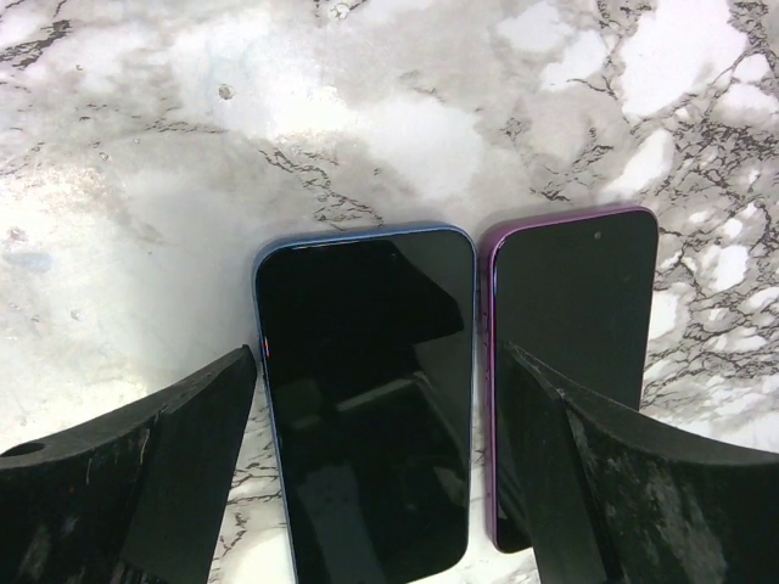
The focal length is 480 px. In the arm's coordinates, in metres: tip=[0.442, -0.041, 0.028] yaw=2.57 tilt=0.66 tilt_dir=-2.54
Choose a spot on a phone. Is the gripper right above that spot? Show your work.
Phone: at (366, 313)
Spot straight below the gripper: (366, 348)
Offset right in the image ≈ 0.000 m
Offset up in the image ≈ 0.012 m
Image right, in the arm's axes = (cos(yaw), sin(yaw)) = (cos(2.57), sin(2.57)) = (-0.841, 0.541)
Image up, in the arm's axes = (-sin(yaw), cos(yaw)) = (-0.541, -0.841)
Move = offset right × image right + offset up × image up = 0.000 × (-0.841, 0.541) + 0.012 × (-0.541, -0.841) = (-0.006, -0.010) m
Target = tip + move = (0.442, -0.041) + (-0.006, -0.010) = (0.436, -0.051) m
Length of the move = √((-0.006)² + (-0.010)²) = 0.012 m
Lined up (within 0.02 m)? 0.012 < 0.02, so yes
